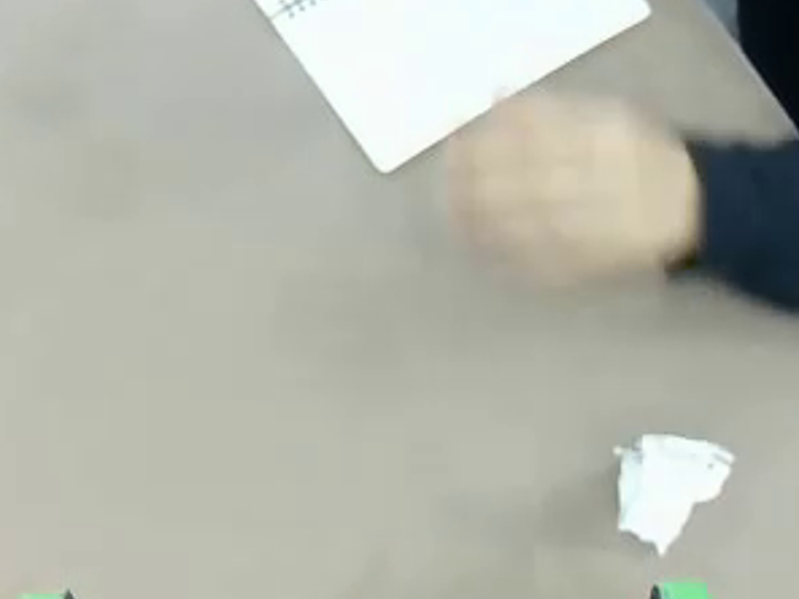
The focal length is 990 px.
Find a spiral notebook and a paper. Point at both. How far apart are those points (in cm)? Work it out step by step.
Spiral notebook: at (422, 6), depth ~ 61.1 cm
Paper: at (673, 476), depth ~ 54.0 cm
Difference in the image plane ~ 33.0 cm
Depth difference = 61.1 - 54.0 = 7.1 cm
Distance = sqrt(difference in the image plane**2 + depth difference**2) = sqrt(33.0**2 + 7.1**2) = 33.8 cm
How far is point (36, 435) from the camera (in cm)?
57.0
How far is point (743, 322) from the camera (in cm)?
56.1
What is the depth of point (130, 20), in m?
0.62
